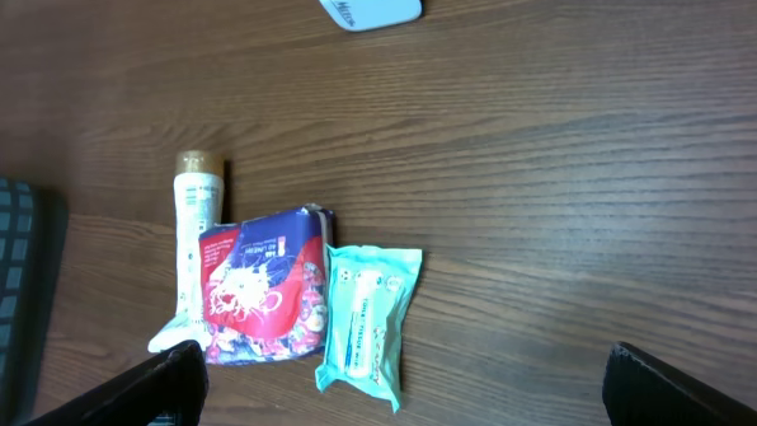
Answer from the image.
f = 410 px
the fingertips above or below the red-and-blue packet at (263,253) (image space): below
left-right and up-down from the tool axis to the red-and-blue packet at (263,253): 11.9 cm left; 10.4 cm down
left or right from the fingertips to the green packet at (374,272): left
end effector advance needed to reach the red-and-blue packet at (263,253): 22.9 cm
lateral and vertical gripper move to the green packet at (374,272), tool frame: 2.5 cm left; 11.6 cm down
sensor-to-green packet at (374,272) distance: 34.2 cm
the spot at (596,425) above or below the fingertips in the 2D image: below
